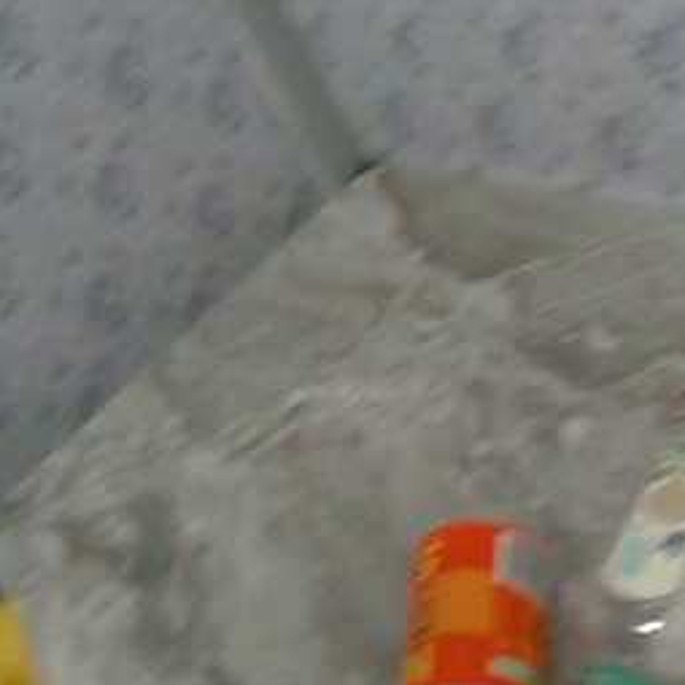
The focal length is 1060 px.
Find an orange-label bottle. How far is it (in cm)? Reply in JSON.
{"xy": [478, 602], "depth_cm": 42.3}
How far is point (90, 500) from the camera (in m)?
0.68
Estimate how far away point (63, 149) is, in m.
0.77
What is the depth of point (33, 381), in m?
0.79
